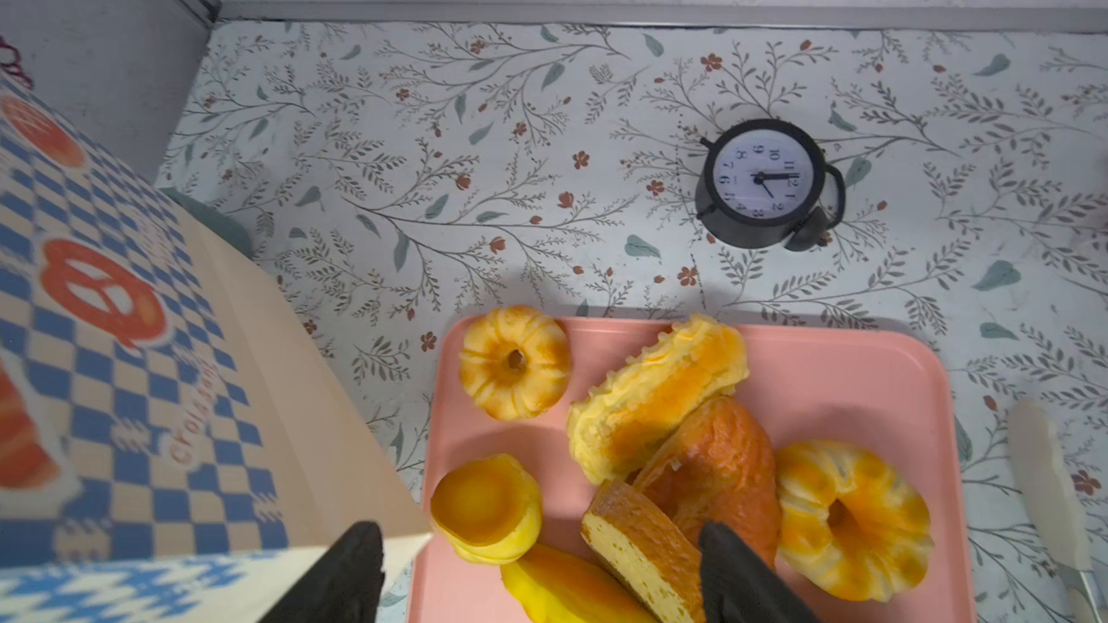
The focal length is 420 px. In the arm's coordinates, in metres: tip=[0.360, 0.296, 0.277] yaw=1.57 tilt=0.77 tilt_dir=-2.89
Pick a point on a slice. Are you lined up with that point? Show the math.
Slice: pixel (628, 531)
Going straight down, the gripper lands at: (612, 470)
Offset right in the picture ≈ 0.012 m
Offset up in the picture ≈ -0.025 m
Picture right, in the arm's axes = (cos(yaw), sin(yaw)) = (cos(1.57), sin(1.57)) = (0.001, 1.000)
Picture up, in the arm's axes = (-sin(yaw), cos(yaw)) = (-1.000, 0.001)
Move = offset right · picture right + offset up · picture up = 0.012 · (0.001, 1.000) + (-0.025) · (-1.000, 0.001) = (0.025, 0.012) m
Target = tip + move = (0.360, 0.296) + (0.025, 0.012) = (0.385, 0.308) m
Length of the move = √(0.025² + 0.012²) = 0.028 m
Lined up (within 0.02 m)? 0.028 ≥ 0.02, so no
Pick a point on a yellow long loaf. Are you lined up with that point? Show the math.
Yellow long loaf: pixel (695, 365)
Going straight down, the gripper lands at: (612, 470)
Offset right in the picture ≈ 0.061 m
Offset up in the picture ≈ 0.065 m
Picture right, in the arm's axes = (cos(yaw), sin(yaw)) = (cos(1.57), sin(1.57)) = (0.001, 1.000)
Picture up, in the arm's axes = (-sin(yaw), cos(yaw)) = (-1.000, 0.001)
Move = offset right · picture right + offset up · picture up = 0.061 · (0.001, 1.000) + 0.065 · (-1.000, 0.001) = (-0.065, 0.061) m
Target = tip + move = (0.360, 0.296) + (-0.065, 0.061) = (0.295, 0.357) m
Length of the move = √((-0.065)² + 0.061²) = 0.089 m
Lined up (within 0.02 m)? 0.089 ≥ 0.02, so no
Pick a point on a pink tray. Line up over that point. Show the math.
Pink tray: pixel (855, 386)
Going straight down, the gripper lands at: (612, 470)
Offset right in the picture ≈ 0.177 m
Offset up in the picture ≈ 0.052 m
Picture right, in the arm's axes = (cos(yaw), sin(yaw)) = (cos(1.57), sin(1.57)) = (0.001, 1.000)
Picture up, in the arm's axes = (-sin(yaw), cos(yaw)) = (-1.000, 0.001)
Move = offset right · picture right + offset up · picture up = 0.177 · (0.001, 1.000) + 0.052 · (-1.000, 0.001) = (-0.052, 0.177) m
Target = tip + move = (0.360, 0.296) + (-0.052, 0.177) = (0.308, 0.473) m
Length of the move = √((-0.052)² + 0.177²) = 0.184 m
Lined up to begin with (within 0.02 m)? 0.184 ≥ 0.02, so no
